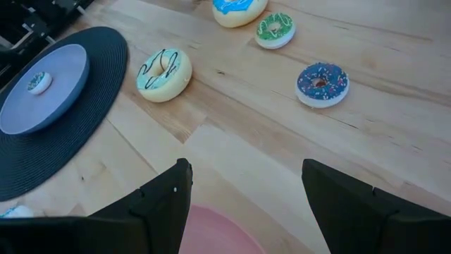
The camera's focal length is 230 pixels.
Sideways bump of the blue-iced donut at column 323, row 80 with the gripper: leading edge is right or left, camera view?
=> right
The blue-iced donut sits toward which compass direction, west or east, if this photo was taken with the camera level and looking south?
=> west
